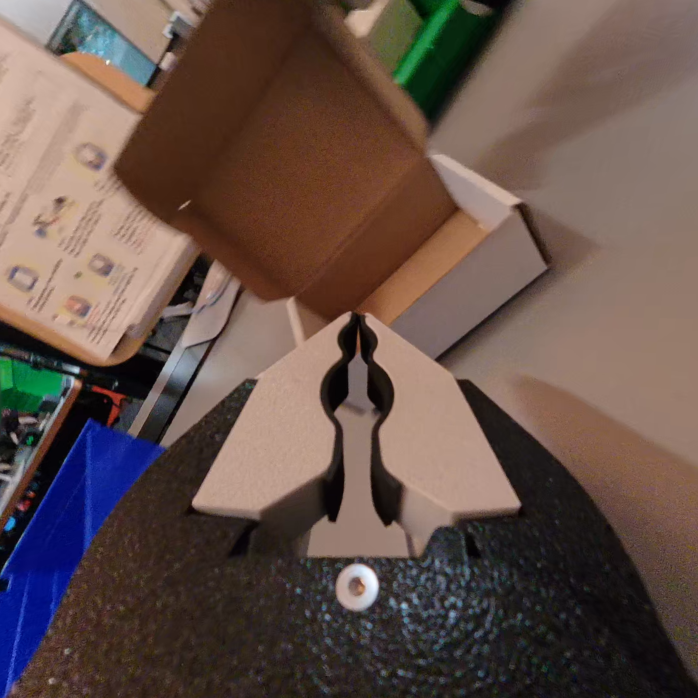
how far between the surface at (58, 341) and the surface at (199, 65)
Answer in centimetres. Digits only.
43

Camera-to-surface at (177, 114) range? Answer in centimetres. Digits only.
21

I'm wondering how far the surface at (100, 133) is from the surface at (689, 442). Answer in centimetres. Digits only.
61

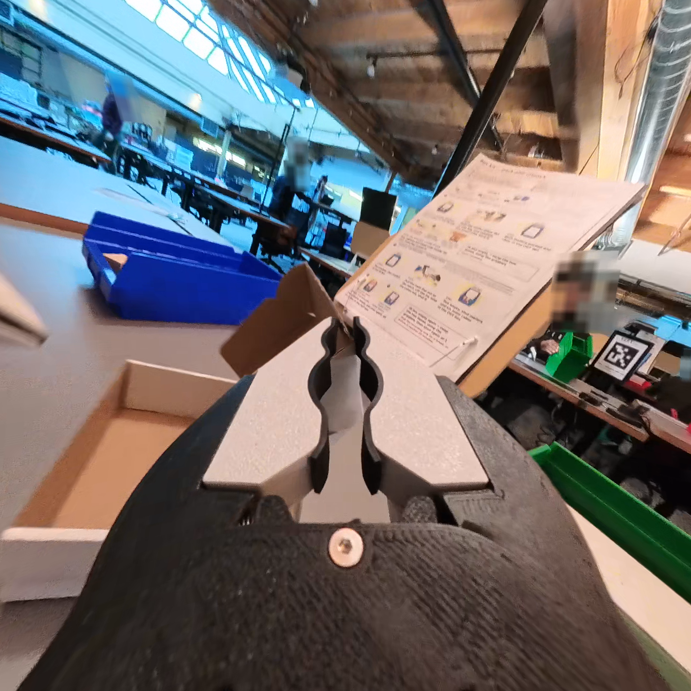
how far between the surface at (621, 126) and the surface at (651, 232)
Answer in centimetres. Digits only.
322

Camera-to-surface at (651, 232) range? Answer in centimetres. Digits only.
490

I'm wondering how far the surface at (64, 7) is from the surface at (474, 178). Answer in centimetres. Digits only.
712

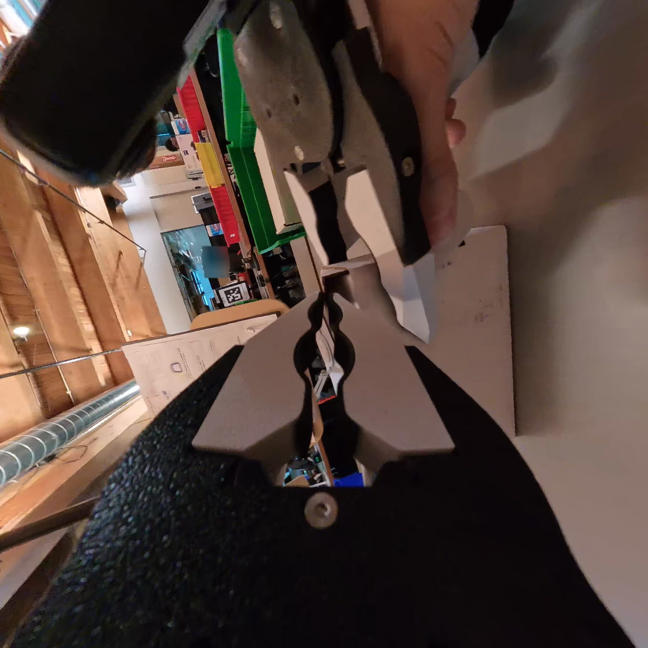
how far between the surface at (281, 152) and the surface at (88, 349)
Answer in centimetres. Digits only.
502

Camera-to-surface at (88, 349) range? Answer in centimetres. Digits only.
386

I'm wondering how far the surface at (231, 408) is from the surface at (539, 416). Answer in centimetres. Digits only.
21

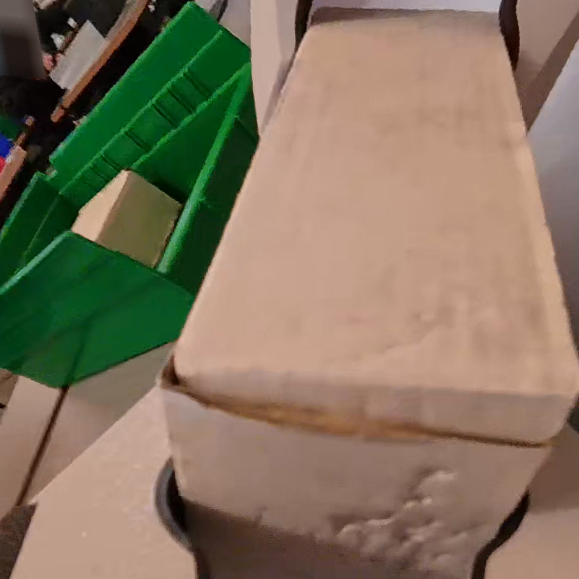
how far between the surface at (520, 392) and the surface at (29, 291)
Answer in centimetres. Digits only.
40

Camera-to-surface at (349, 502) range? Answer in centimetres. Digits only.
8

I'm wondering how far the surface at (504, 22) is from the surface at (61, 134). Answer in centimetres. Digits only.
418

